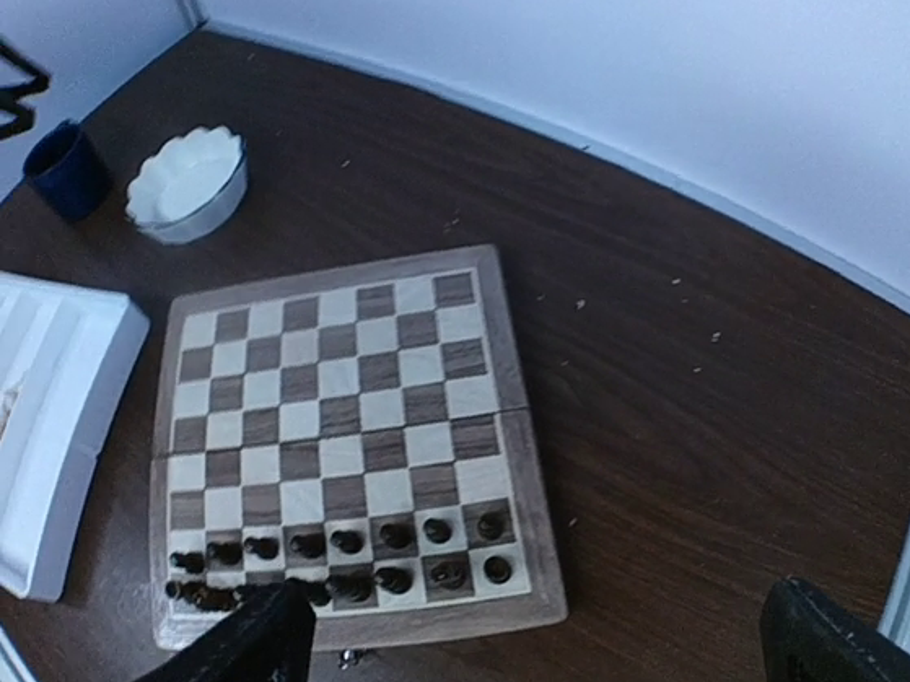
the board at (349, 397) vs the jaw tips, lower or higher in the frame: higher
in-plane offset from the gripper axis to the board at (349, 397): 12.9cm to the left, 10.7cm down
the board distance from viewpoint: 37.3cm
